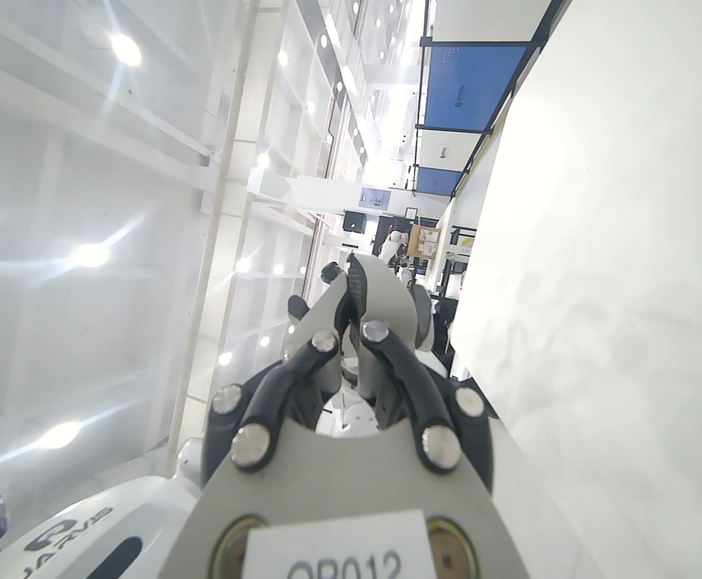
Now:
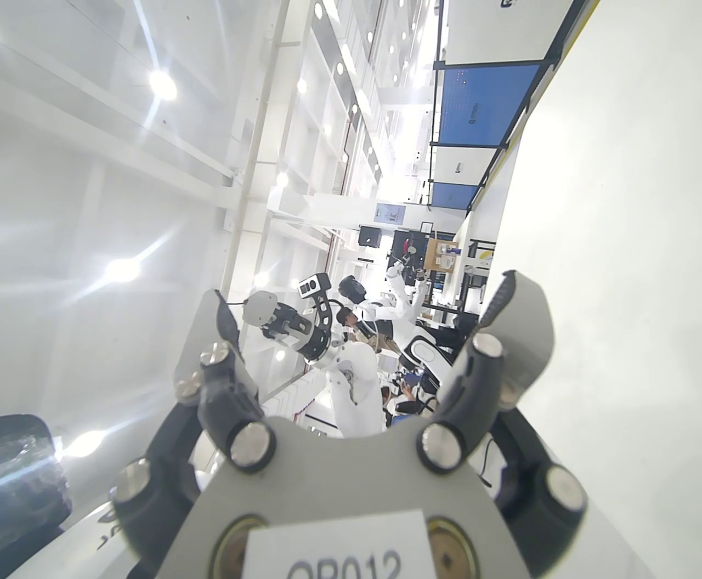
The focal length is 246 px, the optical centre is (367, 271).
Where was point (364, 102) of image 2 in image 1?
[349, 80]
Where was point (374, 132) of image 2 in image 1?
[360, 112]
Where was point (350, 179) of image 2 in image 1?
[334, 162]
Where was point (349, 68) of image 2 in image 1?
[333, 41]
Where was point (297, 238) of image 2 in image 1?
[280, 223]
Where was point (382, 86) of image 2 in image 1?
[368, 63]
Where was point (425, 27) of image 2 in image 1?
[413, 1]
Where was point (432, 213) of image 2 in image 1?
[416, 199]
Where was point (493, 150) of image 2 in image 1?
[478, 135]
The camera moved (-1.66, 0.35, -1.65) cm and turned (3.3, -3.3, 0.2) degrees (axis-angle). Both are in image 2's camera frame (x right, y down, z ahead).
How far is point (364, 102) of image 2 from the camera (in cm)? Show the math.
In image 1: (349, 80)
Lens distortion: small
Without the rotation = (349, 80) rotated by (-3.3, 3.3, -0.2) degrees = (363, 102)
Shift in x = 363 − 364 = -1 px, too small to triangulate
Depth ≈ 470.7 cm
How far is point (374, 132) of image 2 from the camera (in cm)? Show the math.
In image 1: (360, 112)
Lens distortion: small
Without the rotation = (360, 112) rotated by (-3.3, 3.3, -0.2) degrees = (374, 131)
Shift in y = 131 − 132 = -1 px, too small to triangulate
Depth ≈ 511.0 cm
